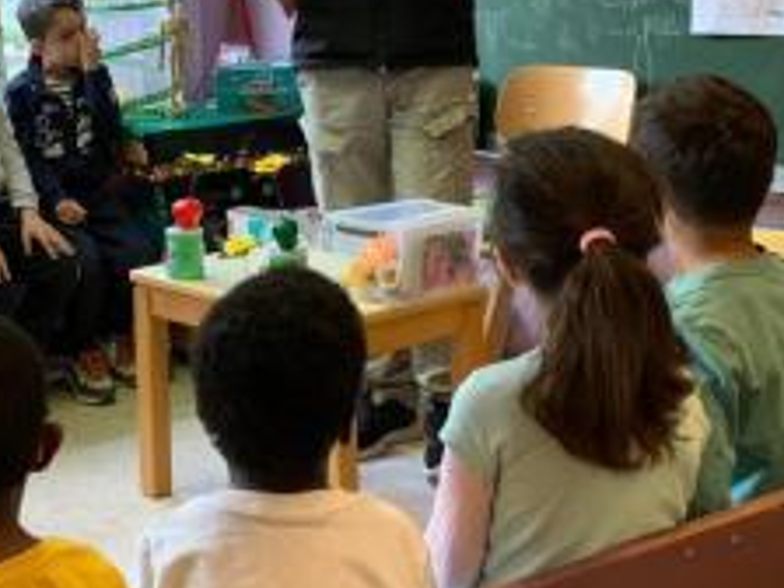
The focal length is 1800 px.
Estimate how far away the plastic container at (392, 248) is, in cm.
333.0
